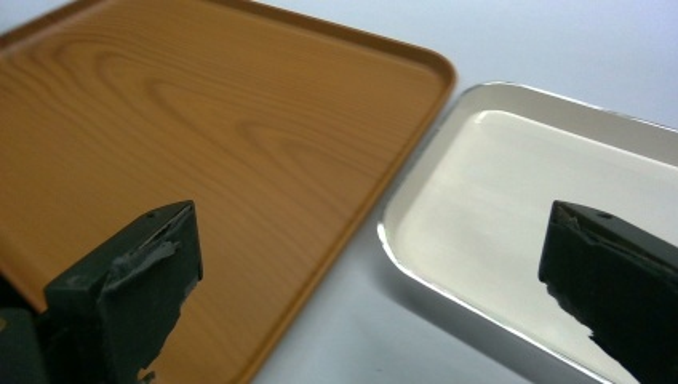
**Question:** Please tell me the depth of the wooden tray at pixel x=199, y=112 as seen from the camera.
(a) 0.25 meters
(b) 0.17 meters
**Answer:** a

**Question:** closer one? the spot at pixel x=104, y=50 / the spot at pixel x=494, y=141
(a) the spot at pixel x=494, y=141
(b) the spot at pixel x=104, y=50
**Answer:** a

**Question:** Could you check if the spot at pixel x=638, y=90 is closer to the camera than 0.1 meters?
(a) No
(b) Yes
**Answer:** a

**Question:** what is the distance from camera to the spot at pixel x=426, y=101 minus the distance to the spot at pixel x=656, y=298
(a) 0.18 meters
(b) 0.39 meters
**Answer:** a

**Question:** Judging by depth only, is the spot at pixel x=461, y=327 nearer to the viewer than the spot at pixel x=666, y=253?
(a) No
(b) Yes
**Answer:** a

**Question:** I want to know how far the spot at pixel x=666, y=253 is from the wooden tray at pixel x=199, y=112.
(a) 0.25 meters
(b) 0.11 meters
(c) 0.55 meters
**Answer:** a

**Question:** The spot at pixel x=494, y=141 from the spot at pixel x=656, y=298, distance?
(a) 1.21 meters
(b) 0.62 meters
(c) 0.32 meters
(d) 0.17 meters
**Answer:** d

